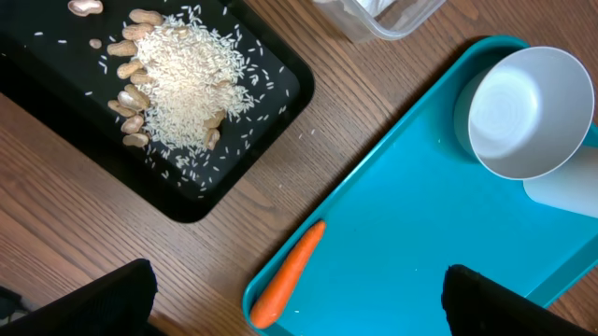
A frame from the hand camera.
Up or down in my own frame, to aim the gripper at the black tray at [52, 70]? up
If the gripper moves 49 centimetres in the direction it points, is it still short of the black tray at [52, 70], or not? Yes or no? no
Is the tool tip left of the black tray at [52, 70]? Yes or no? no
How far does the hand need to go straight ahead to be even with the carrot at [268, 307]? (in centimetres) 15.2 centimetres
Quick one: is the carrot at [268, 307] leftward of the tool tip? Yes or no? yes
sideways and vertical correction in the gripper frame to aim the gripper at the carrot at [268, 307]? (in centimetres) left 3.3 centimetres and down 20.1 centimetres
